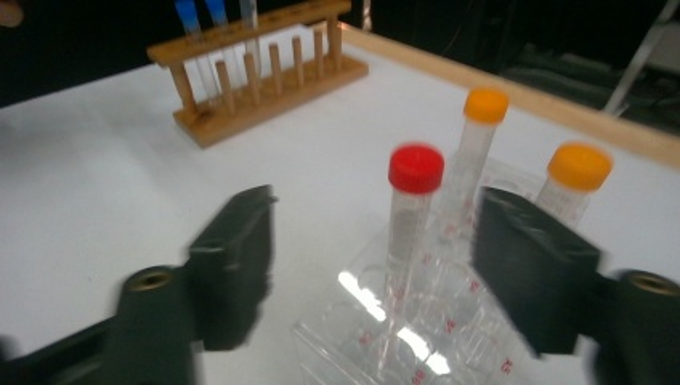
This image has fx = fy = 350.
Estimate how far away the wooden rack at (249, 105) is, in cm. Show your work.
Real size ≈ 19.2 cm
Edges: (179, 96), (340, 46)
Size in the image = √((340 - 179)² + (96 - 46)²) = 169 px
Depth = focal length · real size / size in the image = 350 · 19.2 / 169 = 39.8 cm
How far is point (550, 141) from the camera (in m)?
0.348
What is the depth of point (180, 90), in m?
0.355
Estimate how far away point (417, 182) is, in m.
0.129
